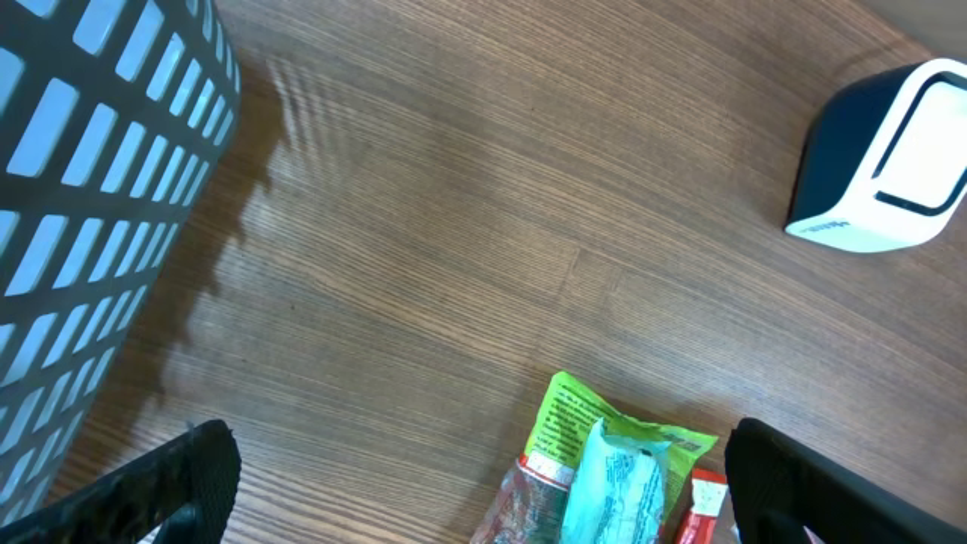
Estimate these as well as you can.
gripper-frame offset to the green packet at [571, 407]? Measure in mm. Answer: right 59, down 158 and forward 190
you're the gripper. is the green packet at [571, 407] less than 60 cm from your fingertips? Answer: yes
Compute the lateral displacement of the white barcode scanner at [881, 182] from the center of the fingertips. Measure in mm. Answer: right 263
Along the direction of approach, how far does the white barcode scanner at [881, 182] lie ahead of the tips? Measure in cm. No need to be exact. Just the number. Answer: 25
